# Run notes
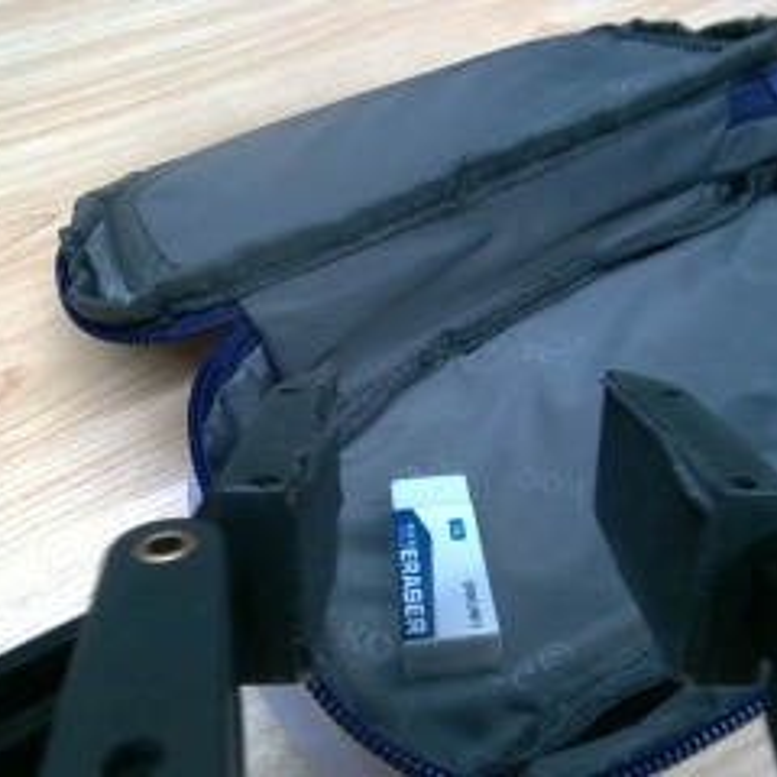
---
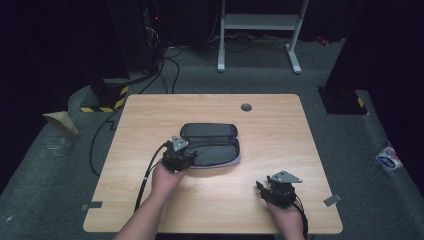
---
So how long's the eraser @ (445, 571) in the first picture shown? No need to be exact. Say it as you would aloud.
Four centimetres.
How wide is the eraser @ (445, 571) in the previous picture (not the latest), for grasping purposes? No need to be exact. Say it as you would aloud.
Two centimetres.
